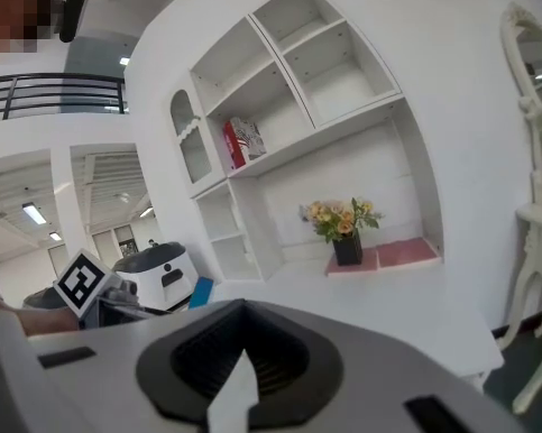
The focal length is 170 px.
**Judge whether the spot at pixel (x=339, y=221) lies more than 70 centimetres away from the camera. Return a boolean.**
false

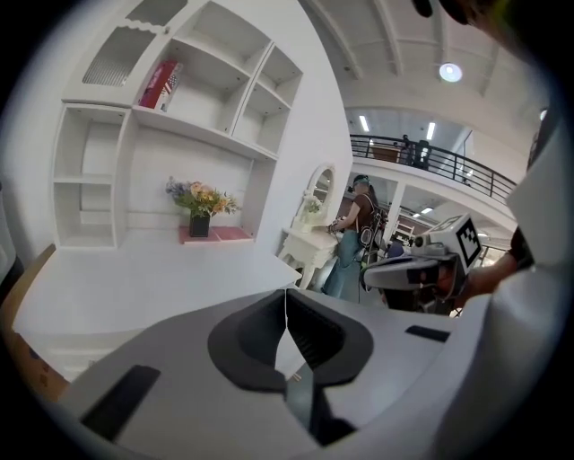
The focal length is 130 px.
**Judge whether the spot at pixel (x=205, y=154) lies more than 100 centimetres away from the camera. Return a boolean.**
false

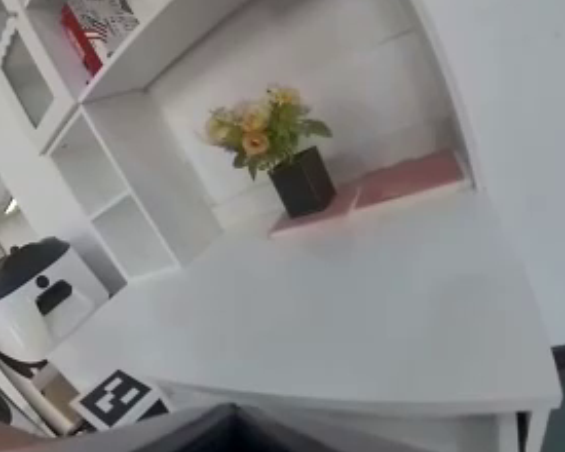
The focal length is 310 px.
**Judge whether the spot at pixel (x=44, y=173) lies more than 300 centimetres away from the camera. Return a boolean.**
false

